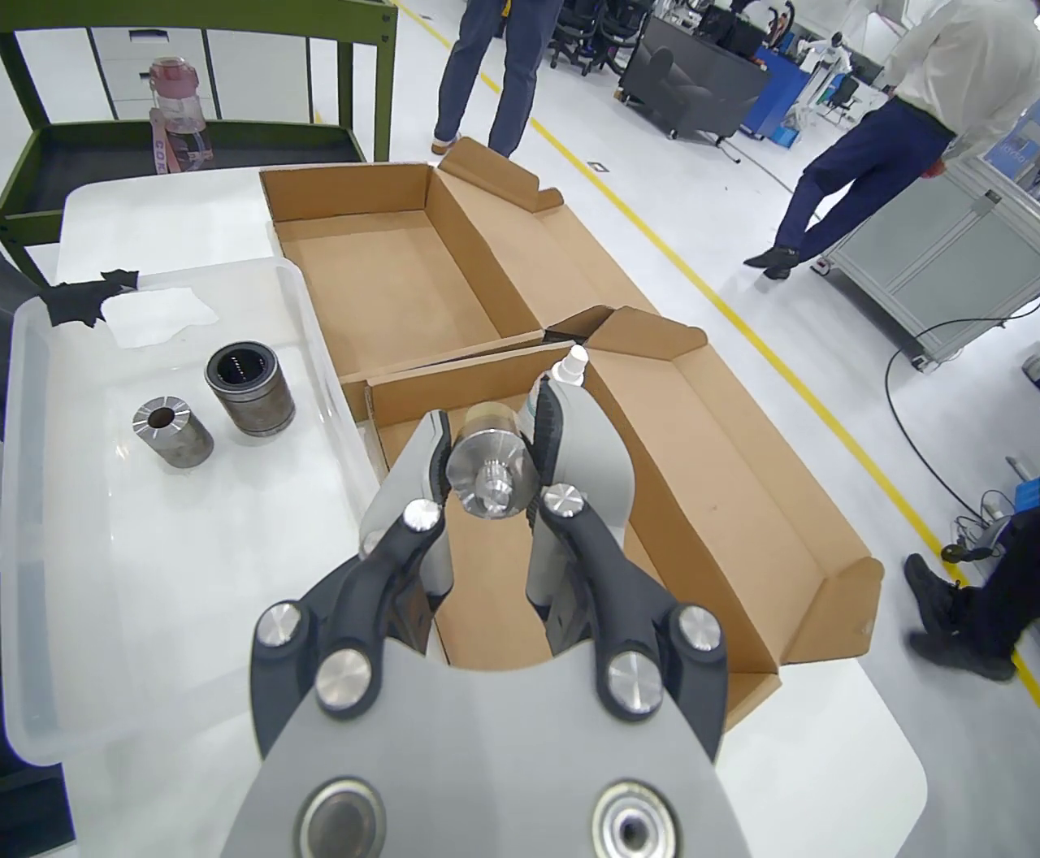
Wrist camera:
the dark ringed bearing sleeve at (249, 391) width estimate = 0.05 meters
physical length of the smaller grey slotted collet at (172, 431) = 0.06 meters
width (the smaller grey slotted collet at (172, 431)) = 0.04 meters
length estimate for the dark ringed bearing sleeve at (249, 391) = 0.08 meters
depth to the smaller grey slotted collet at (172, 431) = 0.28 meters
closer: the pink bottle at (175, 114) or the dark ringed bearing sleeve at (249, 391) = the dark ringed bearing sleeve
